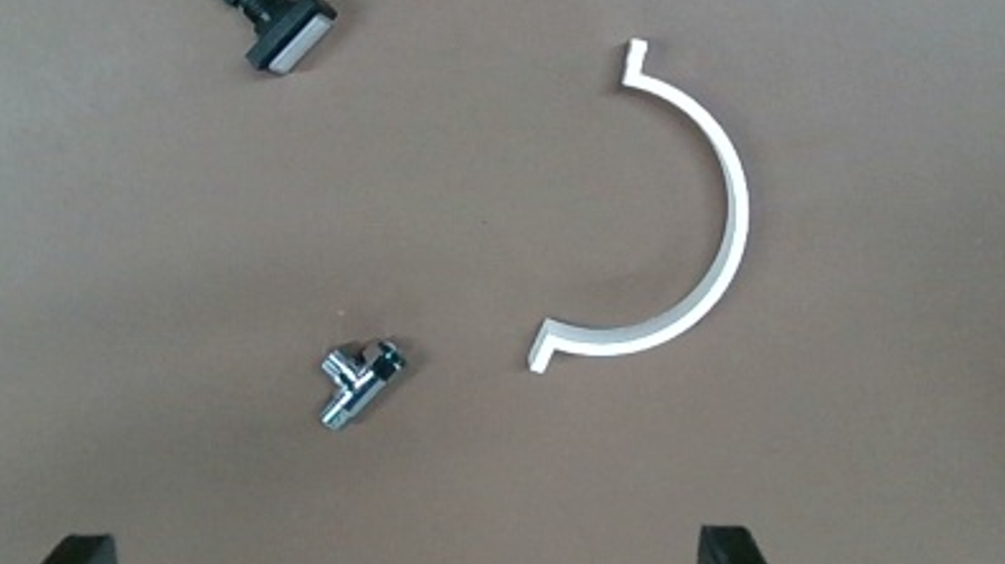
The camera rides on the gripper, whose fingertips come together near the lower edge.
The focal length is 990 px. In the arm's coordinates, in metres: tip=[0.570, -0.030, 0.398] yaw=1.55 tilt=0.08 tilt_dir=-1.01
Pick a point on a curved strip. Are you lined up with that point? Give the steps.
Curved strip: pixel (559, 336)
Spot straight below the gripper: (504, 196)
Offset right in the image ≈ 0.031 m
Offset up in the image ≈ -0.078 m
Image right, in the arm's axes = (cos(yaw), sin(yaw)) = (cos(1.55), sin(1.55)) = (0.021, 1.000)
Image up, in the arm's axes = (-sin(yaw), cos(yaw)) = (-1.000, 0.021)
Move = offset right × image right + offset up × image up = 0.031 × (0.021, 1.000) + (-0.078) × (-1.000, 0.021) = (0.079, 0.029) m
Goal = tip + move = (0.570, -0.030) + (0.079, 0.029) = (0.649, -0.001) m
Length of the move = √(0.079² + 0.029²) = 0.084 m
Lined up (within 0.02 m)? 0.084 ≥ 0.02, so no
